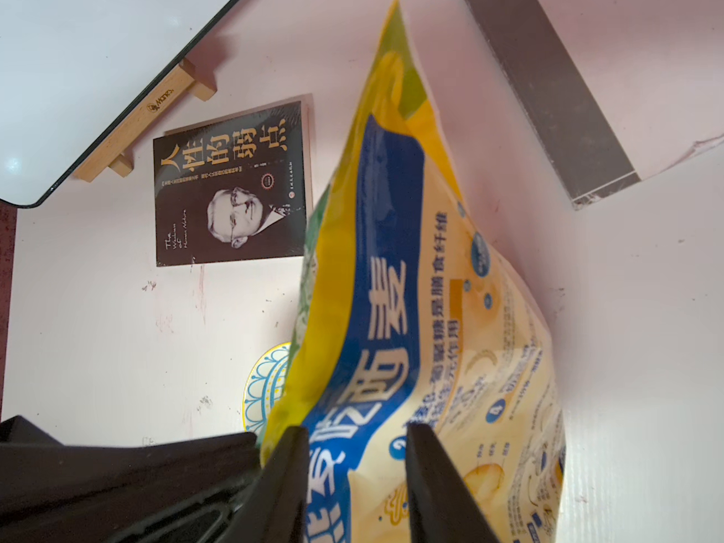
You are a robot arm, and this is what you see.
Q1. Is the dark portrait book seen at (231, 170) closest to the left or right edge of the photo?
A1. left

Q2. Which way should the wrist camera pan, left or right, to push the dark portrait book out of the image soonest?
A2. right

